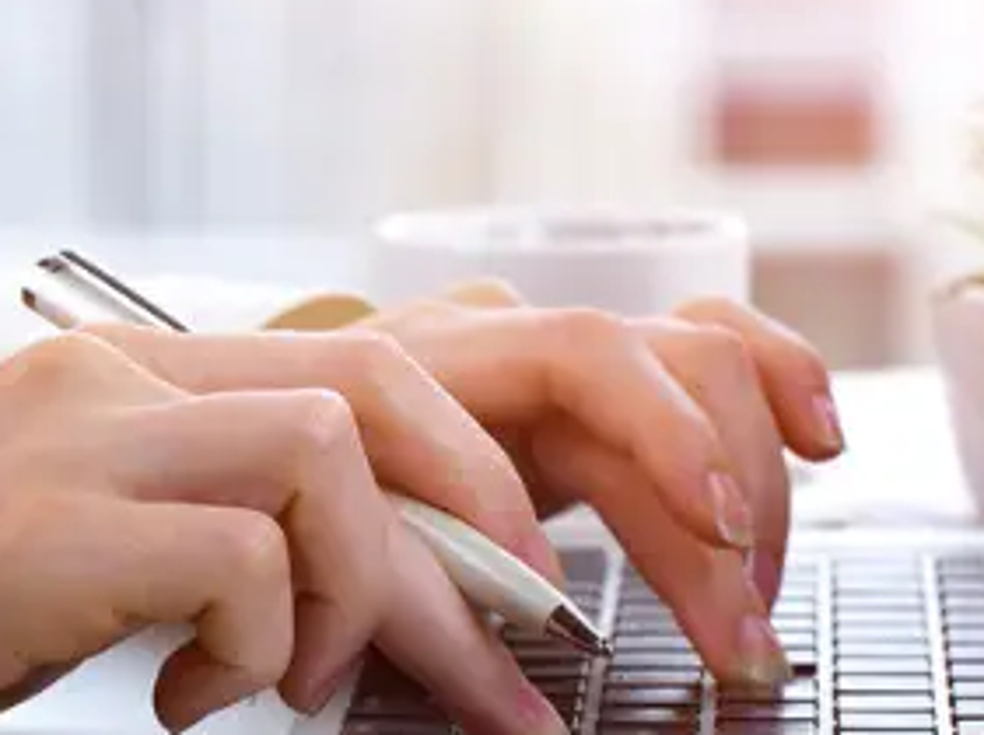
quick check: the white ceramic mug or the pen closer to cam? Use a full sentence.
Depth-wise, of the white ceramic mug and the pen, the nearer is the pen.
quick check: the spot at (775, 421) or the spot at (57, 631) closer to cam? Use a full sentence.
Depth-wise, of the spot at (775, 421) and the spot at (57, 631), the nearer is the spot at (57, 631).
How far away from the viewer does the spot at (50, 386) sit? [inches] Round it. Use a full sentence.
The distance from the camera to the spot at (50, 386) comes out to 29 inches.
Checking: how far is the spot at (194, 516) from my camera right now? [inches] Round it. Use a full sentence.
Seen from the camera, the spot at (194, 516) lies at a depth of 28 inches.
